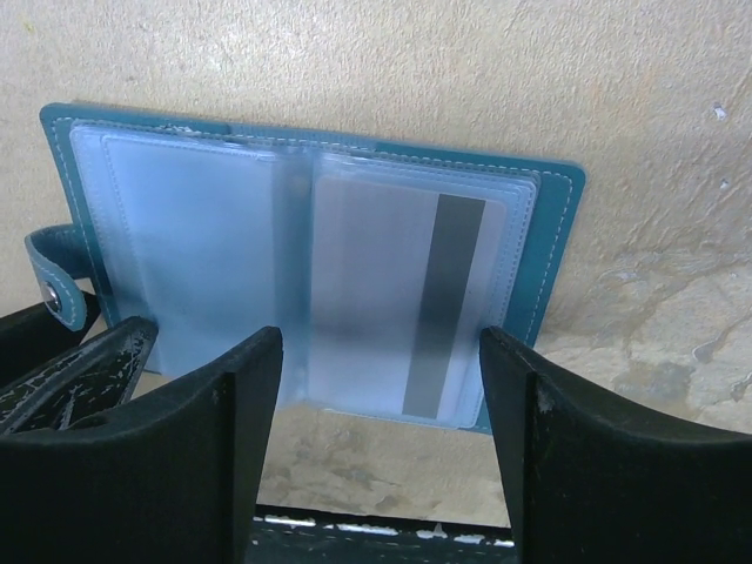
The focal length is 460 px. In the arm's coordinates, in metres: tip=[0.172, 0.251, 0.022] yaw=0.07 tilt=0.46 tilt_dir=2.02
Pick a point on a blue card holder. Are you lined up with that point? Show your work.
Blue card holder: at (380, 249)
Where the gripper would land: (383, 327)
Error right in the image: about 0.000 m
Error up in the image: about 0.029 m
Image right, in the arm's axes = (cos(yaw), sin(yaw)) = (cos(0.07), sin(0.07)) = (0.998, 0.070)
Image up, in the arm's axes = (-sin(yaw), cos(yaw)) = (-0.070, 0.998)
Move = error right * image right + error up * image up = 0.000 * (0.998, 0.070) + 0.029 * (-0.070, 0.998) = (-0.002, 0.029) m
Goal = tip + move = (0.172, 0.251) + (-0.002, 0.029) = (0.170, 0.280) m
Length of the move = sqrt((-0.002)^2 + 0.029^2) = 0.029 m
Lined up (within 0.02 m)? 0.029 >= 0.02, so no
